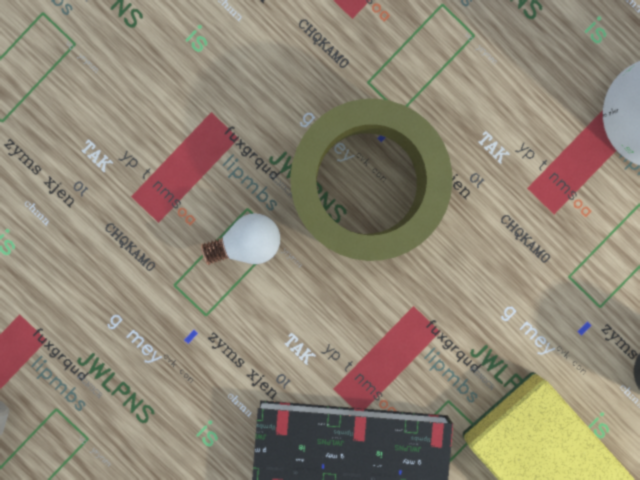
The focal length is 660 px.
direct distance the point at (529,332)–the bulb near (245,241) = 22.7 cm.
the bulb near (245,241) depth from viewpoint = 46.7 cm.
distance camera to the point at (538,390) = 47.8 cm.
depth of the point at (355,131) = 48.0 cm.
